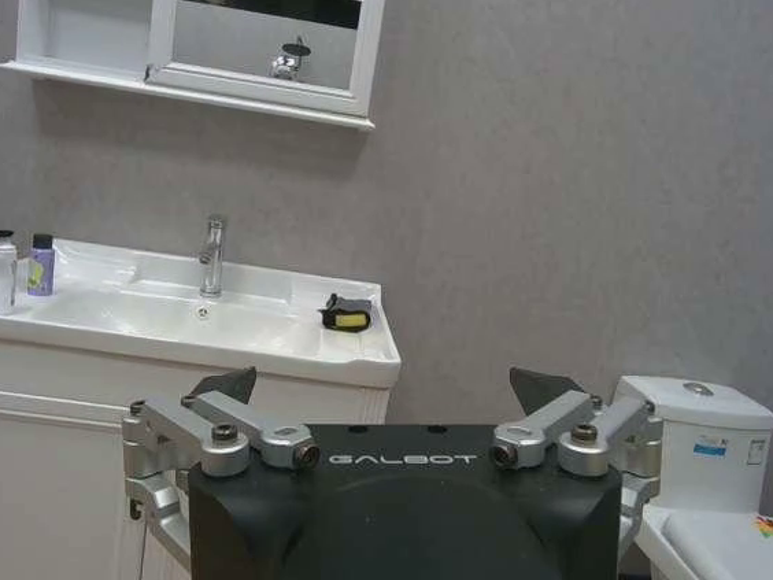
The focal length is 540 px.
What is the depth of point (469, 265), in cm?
135.9
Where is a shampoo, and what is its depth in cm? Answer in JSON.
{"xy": [43, 266], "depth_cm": 106.0}
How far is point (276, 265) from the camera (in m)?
1.333
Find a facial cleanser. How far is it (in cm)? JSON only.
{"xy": [3, 269], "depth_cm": 91.7}
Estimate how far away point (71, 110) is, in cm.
124.1
